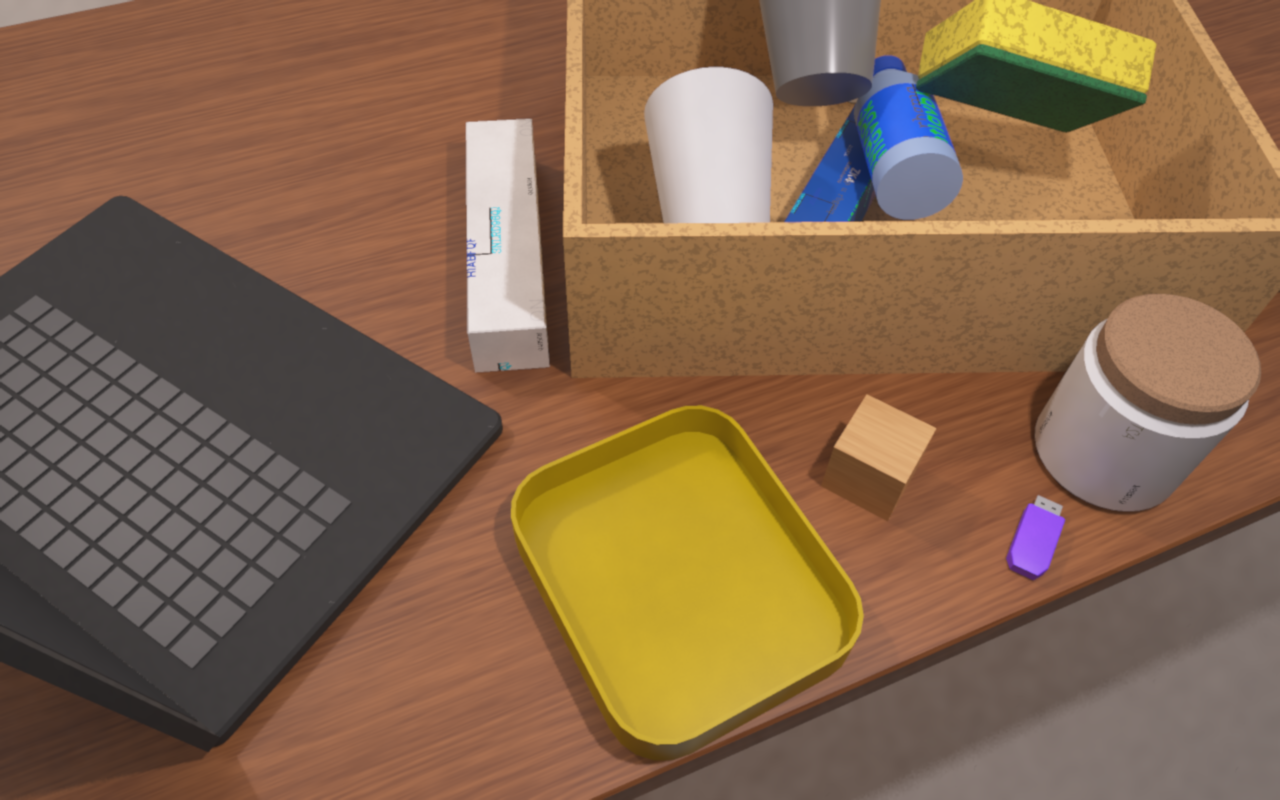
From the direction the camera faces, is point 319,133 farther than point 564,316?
Yes

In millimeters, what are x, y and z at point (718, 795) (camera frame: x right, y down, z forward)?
(88, 442, 1096)

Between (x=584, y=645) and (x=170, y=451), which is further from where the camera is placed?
(x=170, y=451)

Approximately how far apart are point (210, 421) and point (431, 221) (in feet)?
0.668

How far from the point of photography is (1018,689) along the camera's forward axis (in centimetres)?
117.4

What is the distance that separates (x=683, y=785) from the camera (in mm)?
1102

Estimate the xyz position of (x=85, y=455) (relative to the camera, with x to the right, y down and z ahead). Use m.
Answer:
(-0.307, 0.031, 0.544)

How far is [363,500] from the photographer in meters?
0.532

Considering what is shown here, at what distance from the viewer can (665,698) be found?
48.2 centimetres

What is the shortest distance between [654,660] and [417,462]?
17.1 centimetres

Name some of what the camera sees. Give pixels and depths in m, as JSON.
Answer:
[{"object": "cup", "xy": [712, 146], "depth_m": 0.565}, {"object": "plug", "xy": [1036, 538], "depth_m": 0.530}]

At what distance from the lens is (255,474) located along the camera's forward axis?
0.540 metres

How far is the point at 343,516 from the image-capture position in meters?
0.526

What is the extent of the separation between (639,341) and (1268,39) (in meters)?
0.635

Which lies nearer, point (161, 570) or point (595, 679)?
point (595, 679)

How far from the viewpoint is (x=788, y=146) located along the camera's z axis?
2.365ft

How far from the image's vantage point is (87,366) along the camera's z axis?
581 mm

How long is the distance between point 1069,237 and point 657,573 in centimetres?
27.8
